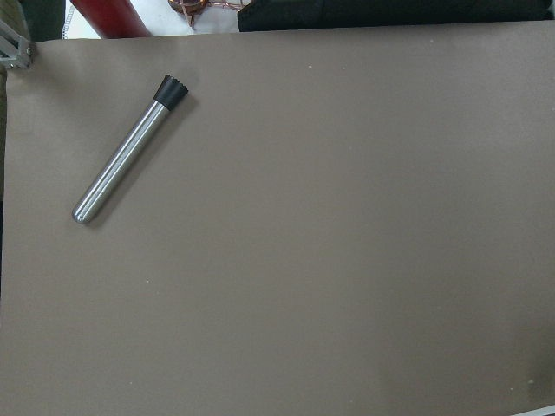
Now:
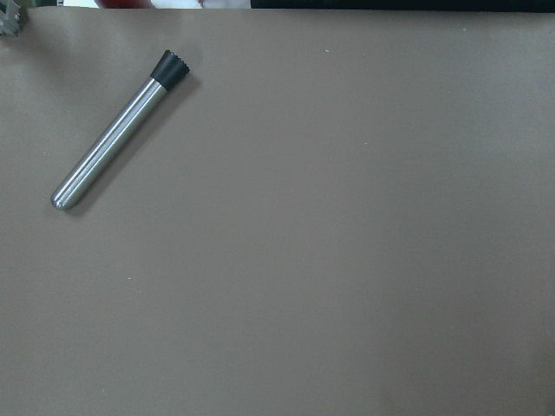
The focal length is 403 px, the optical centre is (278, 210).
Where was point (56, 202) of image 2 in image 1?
[77, 216]
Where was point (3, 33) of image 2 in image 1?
[17, 66]
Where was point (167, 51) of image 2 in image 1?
[167, 75]
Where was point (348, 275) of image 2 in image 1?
[341, 265]
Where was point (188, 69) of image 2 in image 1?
[187, 90]
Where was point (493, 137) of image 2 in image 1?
[462, 135]
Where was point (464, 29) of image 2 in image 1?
[431, 40]
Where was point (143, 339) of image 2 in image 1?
[162, 334]
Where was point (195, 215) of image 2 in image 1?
[202, 221]
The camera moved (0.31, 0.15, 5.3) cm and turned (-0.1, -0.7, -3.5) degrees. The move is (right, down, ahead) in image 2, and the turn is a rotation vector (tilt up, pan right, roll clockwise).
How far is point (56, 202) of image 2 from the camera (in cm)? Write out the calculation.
In image 1: (77, 216)
Lens distortion: small
Without the rotation = (77, 216) rotated by (0.1, 0.7, 3.5) degrees = (83, 203)
Shift in x = 83 − 56 = 27 px
Pixels from centre = 83 − 278 = -195 px
Depth = (focal length × move right − pixels from centre × move ahead) ÷ shift = (403 × 0.31 − (-195) × 5.3) ÷ 27 = (124.93 − (-1033.5)) ÷ 27 = 1158.43 ÷ 27 = 42.9 cm
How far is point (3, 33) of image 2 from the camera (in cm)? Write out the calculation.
In image 1: (17, 66)
Lens distortion: small
Without the rotation = (17, 66) rotated by (0.1, 0.7, 3.5) degrees = (33, 51)
Shift in x = 33 − 3 = 30 px
Pixels from centre = 33 − 278 = -245 px
Depth = (focal length × move right − pixels from centre × move ahead) ÷ shift = (403 × 0.31 − (-245) × 5.3) ÷ 30 = (124.93 − (-1298.5)) ÷ 30 = 1423.43 ÷ 30 = 47.4 cm
